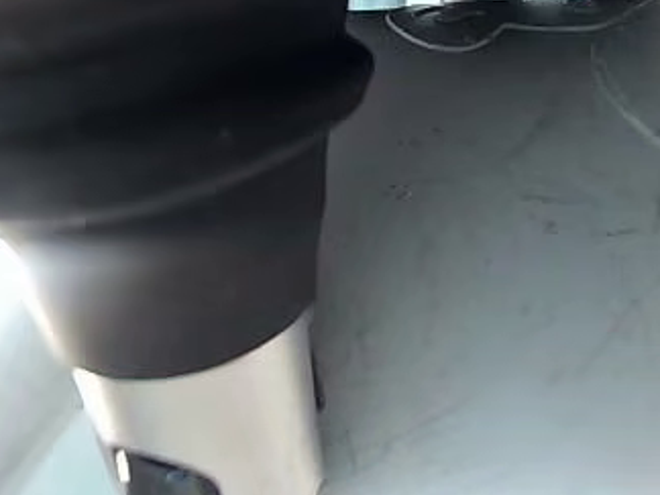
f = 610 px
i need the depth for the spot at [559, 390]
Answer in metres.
0.091 metres

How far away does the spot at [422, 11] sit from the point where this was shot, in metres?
0.085 metres

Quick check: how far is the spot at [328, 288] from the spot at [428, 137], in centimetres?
2.6 centimetres

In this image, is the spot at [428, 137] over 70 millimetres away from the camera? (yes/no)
Yes

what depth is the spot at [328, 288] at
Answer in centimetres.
8.9 centimetres

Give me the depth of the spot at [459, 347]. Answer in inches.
3.5 inches

